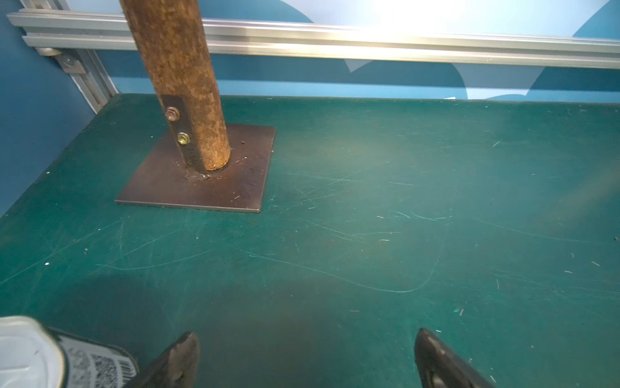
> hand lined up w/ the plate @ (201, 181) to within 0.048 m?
No.
